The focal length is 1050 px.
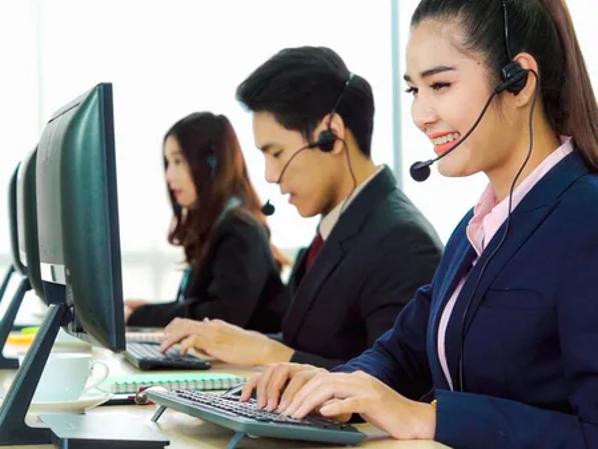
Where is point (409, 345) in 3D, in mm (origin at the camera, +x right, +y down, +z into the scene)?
(170, 186, 1607)

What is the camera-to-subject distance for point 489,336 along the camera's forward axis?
1.33m

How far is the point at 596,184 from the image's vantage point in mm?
1331

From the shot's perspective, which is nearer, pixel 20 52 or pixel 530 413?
pixel 530 413

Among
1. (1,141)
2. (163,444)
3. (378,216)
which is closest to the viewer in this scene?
(163,444)

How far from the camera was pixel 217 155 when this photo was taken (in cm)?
353

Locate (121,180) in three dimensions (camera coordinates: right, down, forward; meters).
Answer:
(-0.91, -0.23, 5.36)

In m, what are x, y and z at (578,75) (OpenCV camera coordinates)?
(0.37, -0.20, 1.40)

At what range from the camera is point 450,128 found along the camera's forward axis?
1.43 metres

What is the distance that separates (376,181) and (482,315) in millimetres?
936

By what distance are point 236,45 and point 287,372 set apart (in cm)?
423

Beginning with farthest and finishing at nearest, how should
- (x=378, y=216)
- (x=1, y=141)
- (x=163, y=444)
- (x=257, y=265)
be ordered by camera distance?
(x=1, y=141) > (x=257, y=265) > (x=378, y=216) > (x=163, y=444)

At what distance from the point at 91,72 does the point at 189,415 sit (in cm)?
418

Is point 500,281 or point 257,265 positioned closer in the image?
point 500,281

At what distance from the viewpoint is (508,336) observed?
4.30 ft

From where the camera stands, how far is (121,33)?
209 inches

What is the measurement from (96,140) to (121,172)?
4.26 meters

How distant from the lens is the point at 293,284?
2.67m

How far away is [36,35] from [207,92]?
35.4 inches

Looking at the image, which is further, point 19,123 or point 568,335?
point 19,123

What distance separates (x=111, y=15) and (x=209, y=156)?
2036 millimetres

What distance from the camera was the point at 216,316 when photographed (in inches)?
125

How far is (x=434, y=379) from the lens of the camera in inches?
58.8
